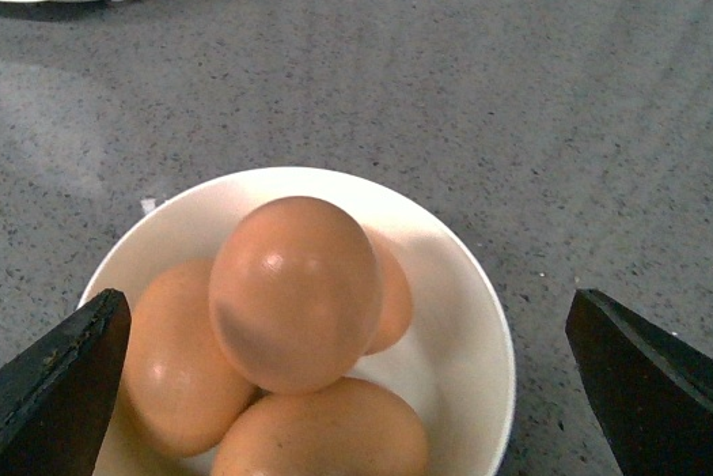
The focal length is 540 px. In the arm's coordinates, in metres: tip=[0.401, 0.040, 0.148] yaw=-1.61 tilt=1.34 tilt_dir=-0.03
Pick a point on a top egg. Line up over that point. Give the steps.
Top egg: pixel (296, 286)
Spot straight below the gripper: (330, 394)
Error right in the image ≈ -0.007 m
Error up in the image ≈ 0.012 m
Image right, in the arm's axes = (cos(yaw), sin(yaw)) = (cos(-1.61), sin(-1.61)) = (-0.039, -0.999)
Image up, in the arm's axes = (-sin(yaw), cos(yaw)) = (0.999, -0.039)
Move = error right · image right + error up · image up = -0.007 · (-0.039, -0.999) + 0.012 · (0.999, -0.039) = (0.012, 0.007) m
Goal = tip + move = (0.401, 0.040) + (0.012, 0.007) = (0.413, 0.047) m
Length of the move = √(0.012² + 0.007²) = 0.014 m
Lined up before the move (within 0.02 m)? 0.014 < 0.02, so yes
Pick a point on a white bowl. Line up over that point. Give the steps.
White bowl: pixel (450, 366)
Spot straight below the gripper: (330, 394)
Error right in the image ≈ 0.037 m
Error up in the image ≈ 0.021 m
Image right, in the arm's axes = (cos(yaw), sin(yaw)) = (cos(-1.61), sin(-1.61)) = (-0.039, -0.999)
Image up, in the arm's axes = (-sin(yaw), cos(yaw)) = (0.999, -0.039)
Move = error right · image right + error up · image up = 0.037 · (-0.039, -0.999) + 0.021 · (0.999, -0.039) = (0.020, -0.038) m
Goal = tip + move = (0.401, 0.040) + (0.020, -0.038) = (0.421, 0.002) m
Length of the move = √(0.020² + (-0.038)²) = 0.043 m
Lined up before the move (within 0.02 m)? 0.043 ≥ 0.02, so no
